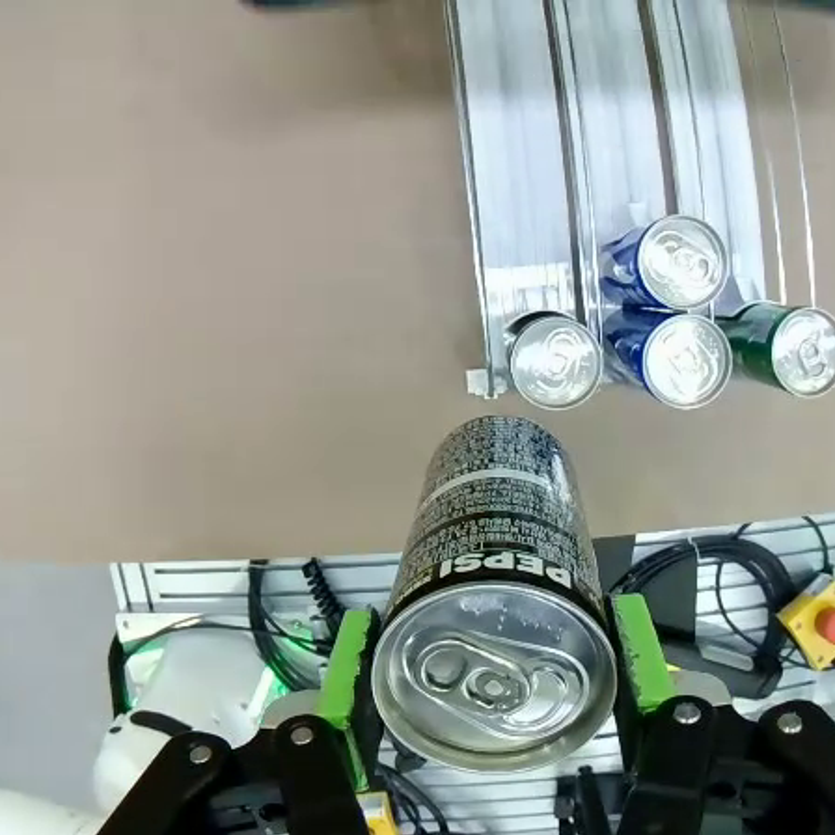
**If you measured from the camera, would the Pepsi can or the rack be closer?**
the Pepsi can

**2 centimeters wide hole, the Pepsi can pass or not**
no

